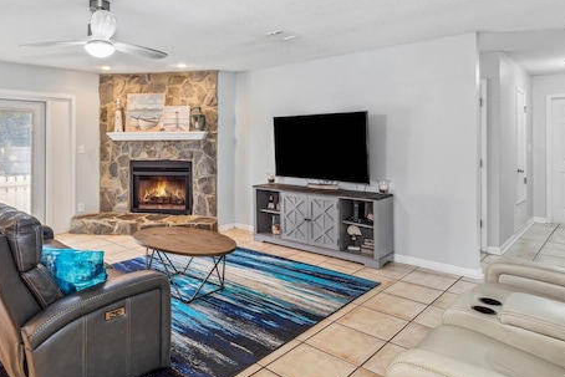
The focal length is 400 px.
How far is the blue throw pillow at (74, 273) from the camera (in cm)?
215.6
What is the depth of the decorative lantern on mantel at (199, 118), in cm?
584.4
